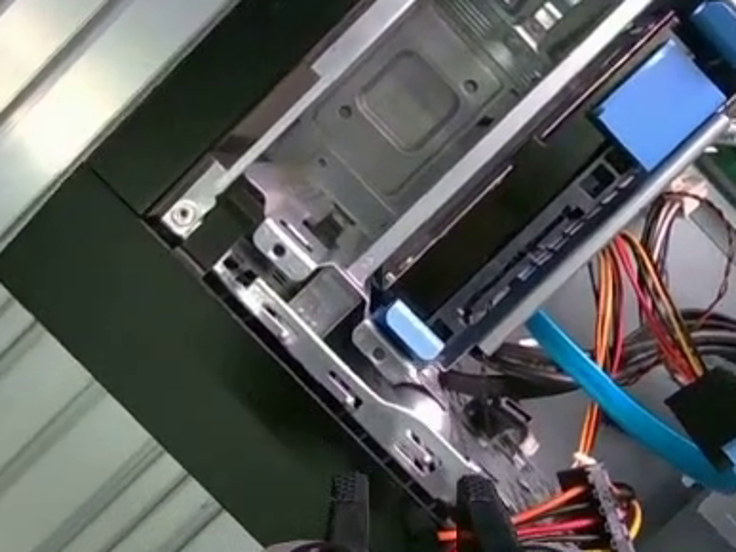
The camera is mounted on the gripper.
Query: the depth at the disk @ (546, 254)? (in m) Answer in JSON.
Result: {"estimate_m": 0.194}
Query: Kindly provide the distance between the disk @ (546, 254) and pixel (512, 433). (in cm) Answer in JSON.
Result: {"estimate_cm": 16.8}
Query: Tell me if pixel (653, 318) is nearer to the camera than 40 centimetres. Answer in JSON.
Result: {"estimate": true}
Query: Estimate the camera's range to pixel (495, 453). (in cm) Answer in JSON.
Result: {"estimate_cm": 29.8}
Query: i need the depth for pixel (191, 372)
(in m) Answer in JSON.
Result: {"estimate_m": 0.179}
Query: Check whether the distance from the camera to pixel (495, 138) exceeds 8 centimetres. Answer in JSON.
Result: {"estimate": true}
